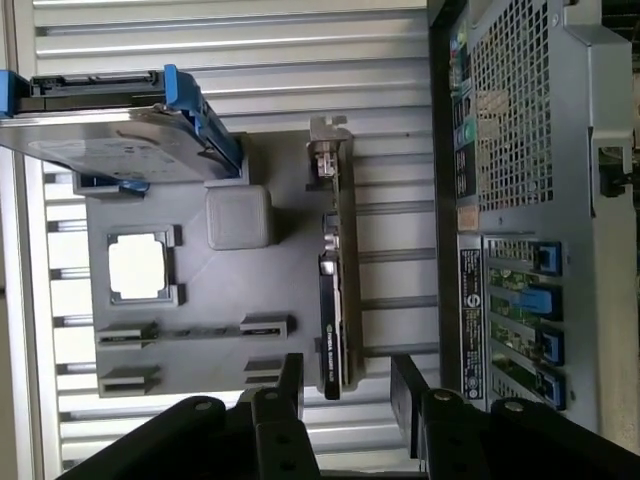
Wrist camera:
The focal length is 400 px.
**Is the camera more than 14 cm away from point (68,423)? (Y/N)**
Y

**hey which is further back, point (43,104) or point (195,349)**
point (195,349)

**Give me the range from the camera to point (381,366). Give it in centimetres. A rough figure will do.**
I'd say 33 cm.

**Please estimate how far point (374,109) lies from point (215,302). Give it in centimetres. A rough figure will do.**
That's roughly 20 cm.

